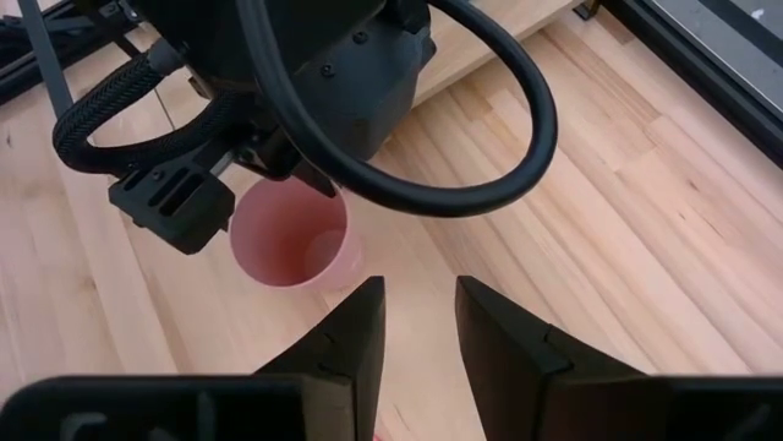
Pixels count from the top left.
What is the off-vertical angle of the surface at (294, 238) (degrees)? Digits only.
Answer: 10
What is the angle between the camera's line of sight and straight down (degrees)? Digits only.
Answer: 19
